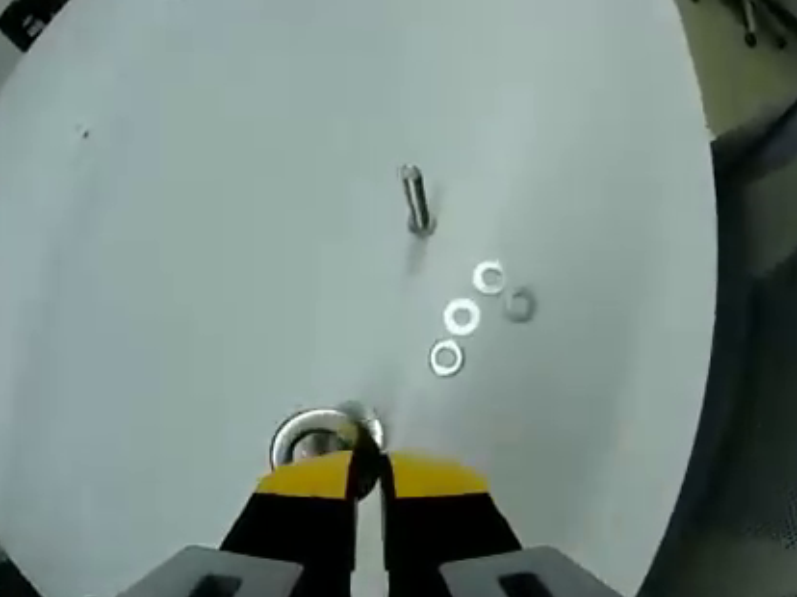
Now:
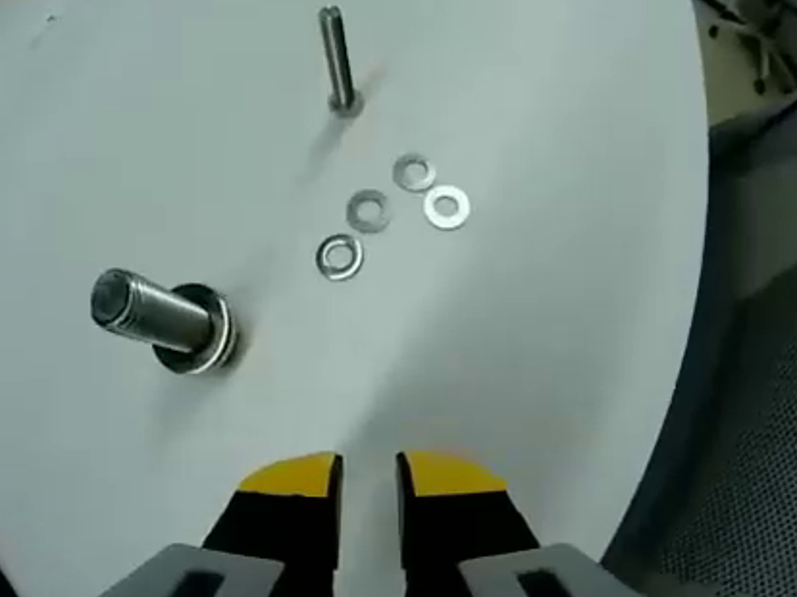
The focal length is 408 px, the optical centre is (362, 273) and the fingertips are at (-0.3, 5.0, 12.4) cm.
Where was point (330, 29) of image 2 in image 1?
[410, 180]
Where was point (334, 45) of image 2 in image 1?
[413, 189]
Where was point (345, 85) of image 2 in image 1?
[421, 213]
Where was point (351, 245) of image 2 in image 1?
[452, 346]
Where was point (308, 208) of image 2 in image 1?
[413, 323]
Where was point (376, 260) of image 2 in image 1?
[474, 355]
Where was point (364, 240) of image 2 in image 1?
[461, 341]
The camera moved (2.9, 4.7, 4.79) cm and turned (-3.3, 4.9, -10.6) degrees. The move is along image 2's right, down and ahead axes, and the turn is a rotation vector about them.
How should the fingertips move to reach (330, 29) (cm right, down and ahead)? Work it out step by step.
Same point in image 1: (410, 180)
Lens distortion: too large to triangulate
Estimated depth ≈ 14.2 cm
Right of the camera ≈ -1.3 cm
Down from the camera ≈ -9.7 cm
Offset = (right, down, depth) − fingertips = (-1.3, -9.7, 14.2) − (-0.3, 5.0, 12.4) = (-1.0, -14.7, 1.8) cm
Would closing now pinch that exact spot? no
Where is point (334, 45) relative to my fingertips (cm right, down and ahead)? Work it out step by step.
Same point in image 1: (413, 189)
Lens distortion: too large to triangulate
Estimated depth ≈ 15.0 cm
Right of the camera ≈ -1.2 cm
Down from the camera ≈ -9.4 cm
Offset = (right, down, depth) − fingertips = (-1.2, -9.4, 15.0) − (-0.3, 5.0, 12.4) = (-0.9, -14.4, 2.6) cm
Would closing now pinch that exact spot? no
